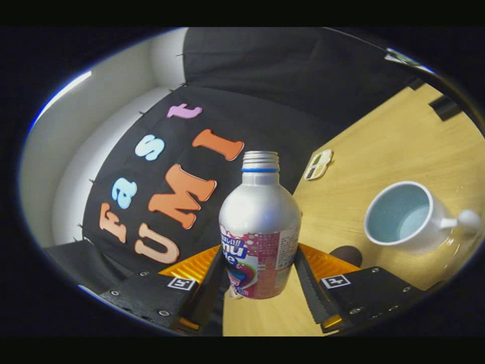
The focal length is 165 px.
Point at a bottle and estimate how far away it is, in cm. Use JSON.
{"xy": [259, 228], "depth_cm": 10.0}
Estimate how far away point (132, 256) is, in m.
0.645
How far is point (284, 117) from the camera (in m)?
0.715
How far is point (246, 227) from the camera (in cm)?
10.1
